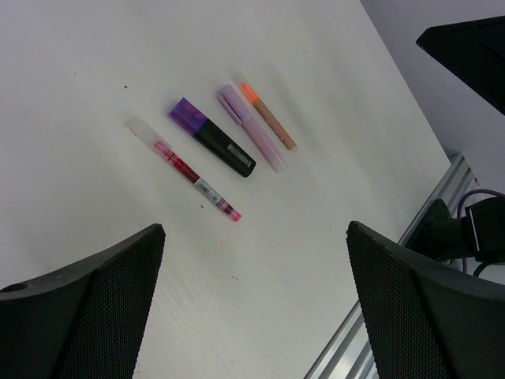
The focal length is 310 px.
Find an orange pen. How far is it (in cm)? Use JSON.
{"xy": [239, 80], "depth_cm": 38.3}
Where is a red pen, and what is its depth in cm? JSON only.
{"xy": [137, 125], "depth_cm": 29.4}
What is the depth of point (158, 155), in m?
0.298
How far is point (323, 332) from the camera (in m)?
0.349
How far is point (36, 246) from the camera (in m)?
0.225
